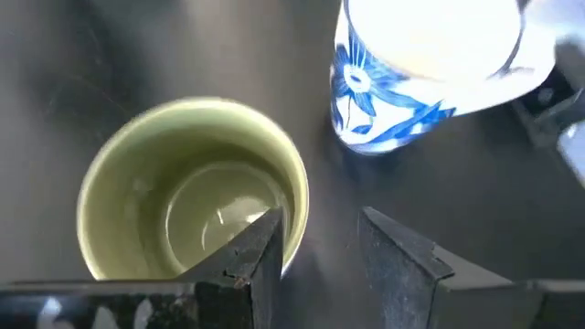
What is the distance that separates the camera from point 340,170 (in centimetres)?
22.4

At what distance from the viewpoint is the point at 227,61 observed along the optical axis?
248 mm

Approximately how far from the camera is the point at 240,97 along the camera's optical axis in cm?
23.8

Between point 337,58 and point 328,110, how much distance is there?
79 millimetres

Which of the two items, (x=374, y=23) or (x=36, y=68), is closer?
(x=374, y=23)

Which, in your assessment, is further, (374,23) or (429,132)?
(429,132)

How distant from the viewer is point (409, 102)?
0.142 metres

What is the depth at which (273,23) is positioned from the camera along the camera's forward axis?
0.867 feet

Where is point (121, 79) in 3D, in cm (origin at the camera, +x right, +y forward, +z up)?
(-14.0, 23.6, 7.1)

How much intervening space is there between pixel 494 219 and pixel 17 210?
13.35 inches

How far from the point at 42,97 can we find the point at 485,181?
1.151 ft

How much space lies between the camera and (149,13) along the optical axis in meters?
0.259

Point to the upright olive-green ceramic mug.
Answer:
(191, 186)

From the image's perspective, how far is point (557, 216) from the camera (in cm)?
22.5

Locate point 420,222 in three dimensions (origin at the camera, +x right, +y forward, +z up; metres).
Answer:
(0.092, 0.216, -0.040)

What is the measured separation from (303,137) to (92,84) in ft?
0.568

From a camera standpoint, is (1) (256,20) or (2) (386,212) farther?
(1) (256,20)

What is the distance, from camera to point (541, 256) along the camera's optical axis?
214 millimetres
